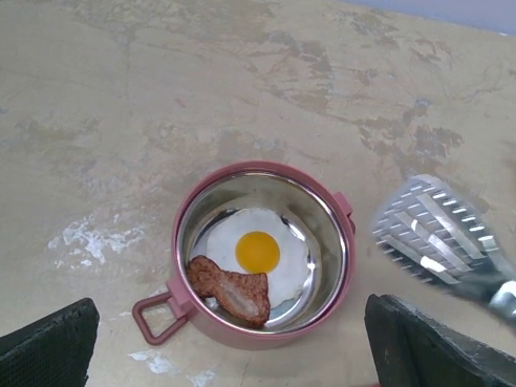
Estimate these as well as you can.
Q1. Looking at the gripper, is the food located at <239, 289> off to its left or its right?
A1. left

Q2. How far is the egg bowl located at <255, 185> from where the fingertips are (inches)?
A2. 9.8

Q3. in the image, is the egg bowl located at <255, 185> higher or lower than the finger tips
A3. higher

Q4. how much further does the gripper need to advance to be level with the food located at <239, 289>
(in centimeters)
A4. 13.2

